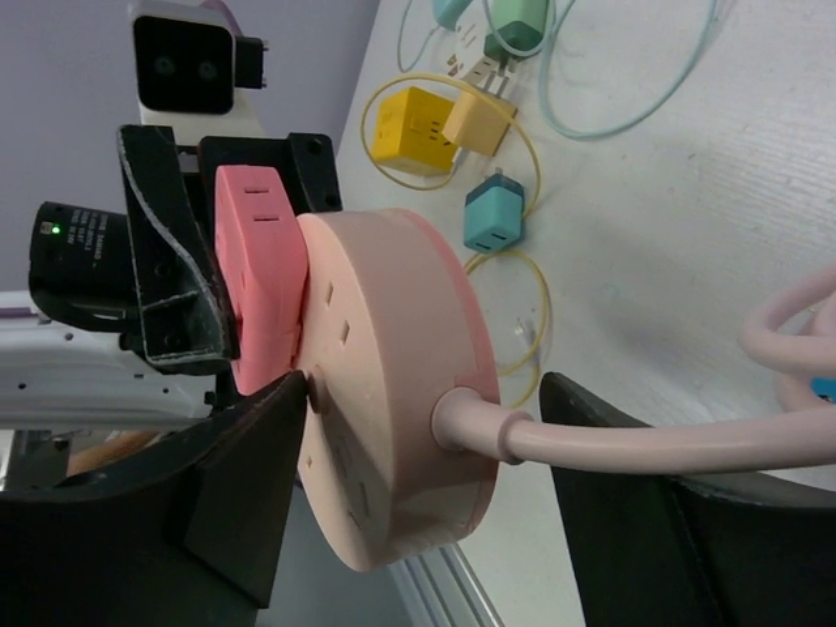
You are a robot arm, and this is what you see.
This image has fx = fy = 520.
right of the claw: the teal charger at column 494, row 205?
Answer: Yes.
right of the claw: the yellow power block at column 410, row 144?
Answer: No.
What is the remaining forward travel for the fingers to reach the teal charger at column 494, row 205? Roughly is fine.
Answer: 21 cm.
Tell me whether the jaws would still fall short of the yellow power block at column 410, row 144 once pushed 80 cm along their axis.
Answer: No.
